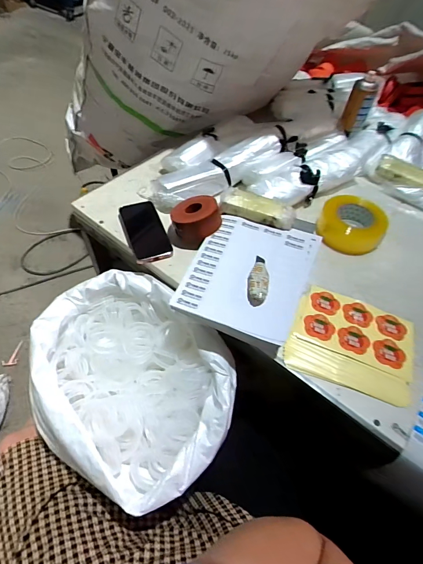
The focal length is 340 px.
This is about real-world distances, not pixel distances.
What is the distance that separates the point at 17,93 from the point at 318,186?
225.7cm

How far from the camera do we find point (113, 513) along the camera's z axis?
1.800 ft

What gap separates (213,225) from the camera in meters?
0.695

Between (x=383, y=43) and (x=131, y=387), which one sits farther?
(x=383, y=43)

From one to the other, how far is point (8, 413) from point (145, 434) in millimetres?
690

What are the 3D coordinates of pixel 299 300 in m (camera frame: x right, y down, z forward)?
(0.165, 0.034, 0.634)

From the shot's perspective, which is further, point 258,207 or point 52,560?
point 258,207

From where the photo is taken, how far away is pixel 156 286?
670 millimetres

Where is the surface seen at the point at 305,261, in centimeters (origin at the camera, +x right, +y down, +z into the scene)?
(18.2, -4.0, 65.9)

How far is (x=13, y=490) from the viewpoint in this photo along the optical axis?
54.2cm

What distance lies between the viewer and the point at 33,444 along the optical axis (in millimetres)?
611

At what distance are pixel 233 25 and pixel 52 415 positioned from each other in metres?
0.847

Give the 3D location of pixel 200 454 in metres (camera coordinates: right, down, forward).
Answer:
(-0.017, 0.273, 0.538)

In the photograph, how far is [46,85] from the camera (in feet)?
7.313

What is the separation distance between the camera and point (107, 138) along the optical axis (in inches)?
43.58

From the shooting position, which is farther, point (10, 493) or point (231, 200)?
point (231, 200)

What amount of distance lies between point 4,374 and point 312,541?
1.056 meters

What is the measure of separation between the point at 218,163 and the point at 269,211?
203 mm

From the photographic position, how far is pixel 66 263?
139.9 cm

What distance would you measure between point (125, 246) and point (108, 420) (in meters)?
0.331

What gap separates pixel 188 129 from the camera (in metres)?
0.997

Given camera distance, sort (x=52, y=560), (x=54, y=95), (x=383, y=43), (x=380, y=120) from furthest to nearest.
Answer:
(x=54, y=95) > (x=383, y=43) > (x=380, y=120) > (x=52, y=560)

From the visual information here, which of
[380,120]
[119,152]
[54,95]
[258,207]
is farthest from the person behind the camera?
[54,95]
